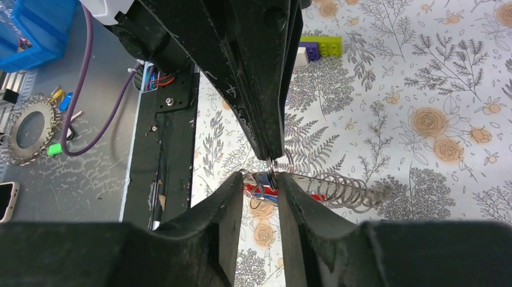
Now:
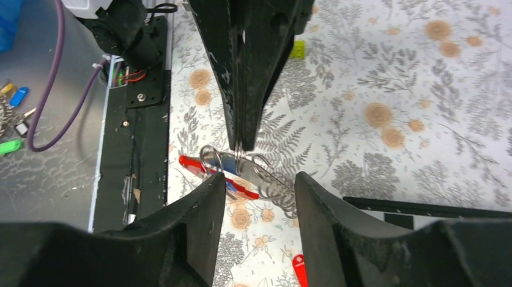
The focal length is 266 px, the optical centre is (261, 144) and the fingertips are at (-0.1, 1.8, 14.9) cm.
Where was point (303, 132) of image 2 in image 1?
[336, 141]
